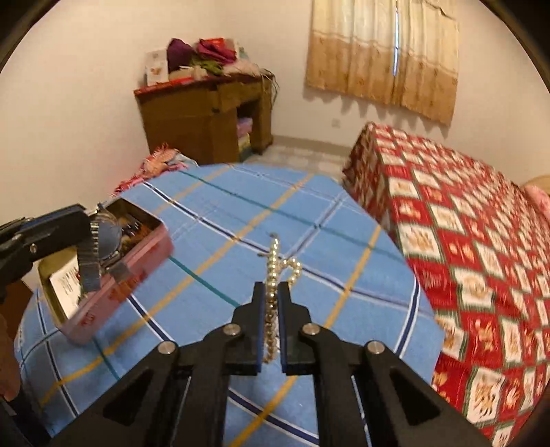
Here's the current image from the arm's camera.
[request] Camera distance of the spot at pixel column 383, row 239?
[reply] 27.6 centimeters
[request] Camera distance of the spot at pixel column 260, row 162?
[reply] 186.1 centimeters
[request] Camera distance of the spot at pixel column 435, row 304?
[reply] 20.8 centimeters
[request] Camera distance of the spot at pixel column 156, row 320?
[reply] 19.7 centimeters
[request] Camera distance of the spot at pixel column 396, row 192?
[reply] 42.4 centimeters
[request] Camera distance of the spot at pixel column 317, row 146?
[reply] 208.4 centimeters
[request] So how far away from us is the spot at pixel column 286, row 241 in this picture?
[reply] 28.1 centimeters
